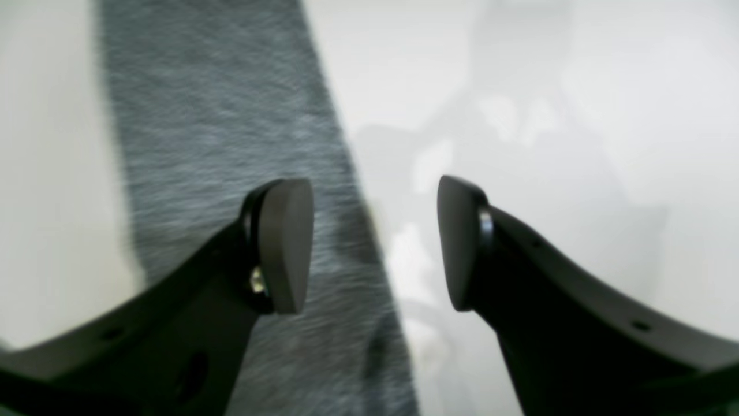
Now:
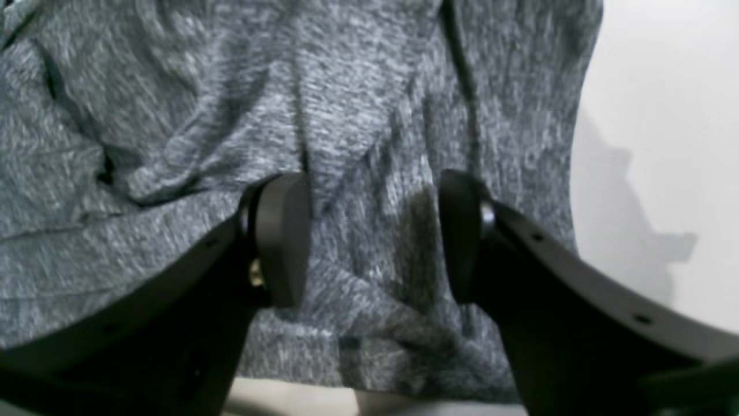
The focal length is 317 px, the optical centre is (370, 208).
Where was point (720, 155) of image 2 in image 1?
out of view
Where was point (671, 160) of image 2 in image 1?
out of view
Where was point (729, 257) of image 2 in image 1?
out of view
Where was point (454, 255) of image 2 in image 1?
on the gripper
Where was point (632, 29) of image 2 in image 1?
out of view
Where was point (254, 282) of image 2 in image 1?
on the gripper
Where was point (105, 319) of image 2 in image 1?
on the gripper
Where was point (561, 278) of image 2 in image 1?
on the gripper
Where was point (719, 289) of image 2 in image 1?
out of view
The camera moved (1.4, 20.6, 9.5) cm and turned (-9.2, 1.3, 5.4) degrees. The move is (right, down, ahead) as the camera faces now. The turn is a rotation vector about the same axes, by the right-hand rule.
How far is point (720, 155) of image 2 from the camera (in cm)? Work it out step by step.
Same point in image 1: out of view, so can't triangulate
Estimated depth ≈ 11.8 cm
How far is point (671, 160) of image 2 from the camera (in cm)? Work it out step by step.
Same point in image 1: out of view, so can't triangulate
Estimated depth ≈ 12.0 cm
